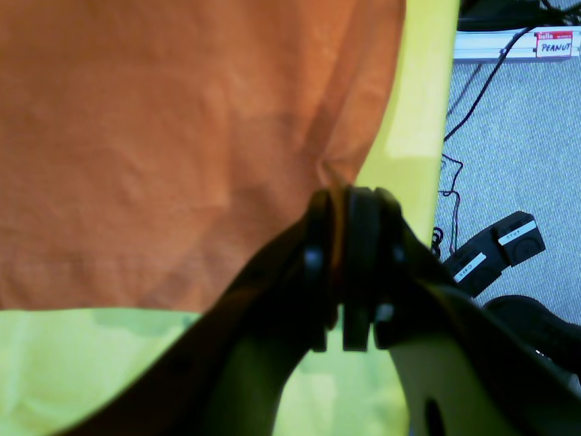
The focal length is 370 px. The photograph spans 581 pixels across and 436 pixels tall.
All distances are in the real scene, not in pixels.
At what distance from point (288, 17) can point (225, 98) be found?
0.142 ft

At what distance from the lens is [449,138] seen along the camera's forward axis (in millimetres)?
886

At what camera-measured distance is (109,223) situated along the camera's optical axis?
0.180 meters

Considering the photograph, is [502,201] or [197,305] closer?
[197,305]

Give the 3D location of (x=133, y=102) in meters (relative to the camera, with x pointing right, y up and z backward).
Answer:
(-0.066, 0.049, -0.170)

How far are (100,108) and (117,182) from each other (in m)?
0.032

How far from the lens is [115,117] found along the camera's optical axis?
0.171 m

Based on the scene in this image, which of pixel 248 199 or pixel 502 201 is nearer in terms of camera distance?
pixel 248 199

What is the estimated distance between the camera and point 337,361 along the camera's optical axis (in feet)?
0.605

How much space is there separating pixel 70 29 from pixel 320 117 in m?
0.107

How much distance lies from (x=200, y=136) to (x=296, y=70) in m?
0.051

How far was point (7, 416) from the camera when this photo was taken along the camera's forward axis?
0.667 feet

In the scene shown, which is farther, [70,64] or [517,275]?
[517,275]

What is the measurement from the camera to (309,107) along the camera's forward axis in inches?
6.47

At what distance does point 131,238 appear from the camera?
18.1 centimetres

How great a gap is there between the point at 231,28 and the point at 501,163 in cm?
90.9

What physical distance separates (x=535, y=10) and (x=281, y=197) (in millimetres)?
967

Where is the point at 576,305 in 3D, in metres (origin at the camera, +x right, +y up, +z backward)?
(0.792, -0.243, -0.908)

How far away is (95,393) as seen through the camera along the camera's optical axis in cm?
19.7

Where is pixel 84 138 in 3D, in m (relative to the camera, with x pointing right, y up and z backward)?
(-0.087, 0.034, -0.174)

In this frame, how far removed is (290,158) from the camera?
6.62 inches
